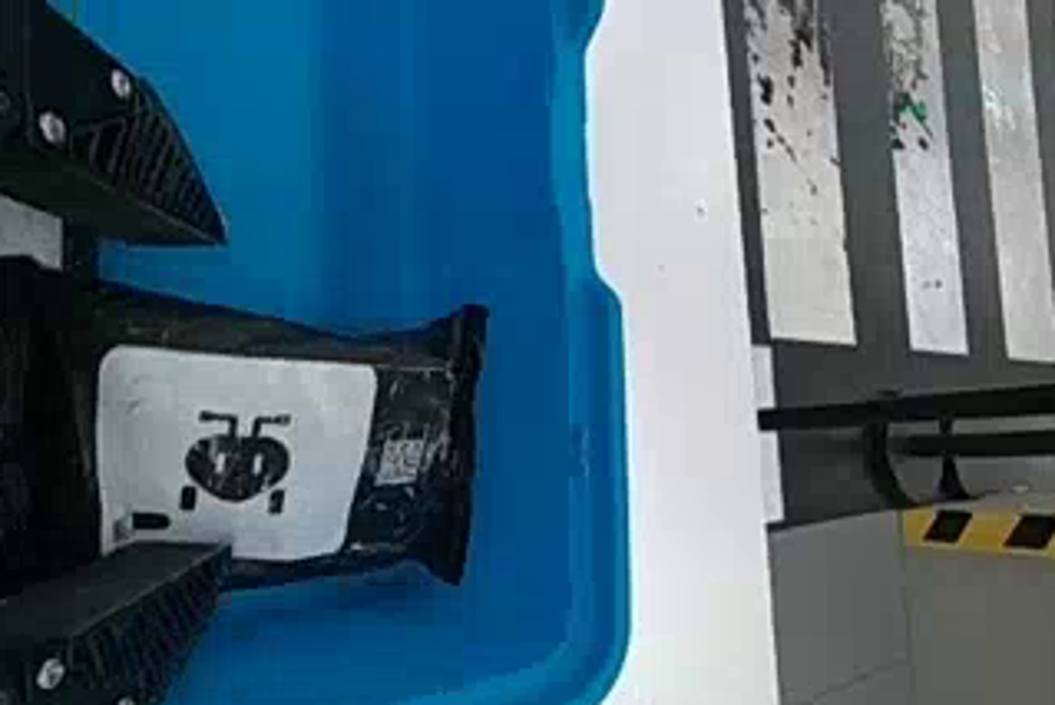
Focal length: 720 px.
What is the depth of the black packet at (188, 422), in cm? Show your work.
Real size ≈ 12.0 cm
Endpoints: (1, 427), (471, 416)
Size in pixels = √((471 − 1)² + (427 − 416)²) = 470 px
Distance = focal length × real size ÷ size in pixels = 720 × 12.0 ÷ 470 = 18.4 cm
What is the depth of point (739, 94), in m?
1.683
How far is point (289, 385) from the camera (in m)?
0.179
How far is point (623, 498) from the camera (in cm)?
20.7
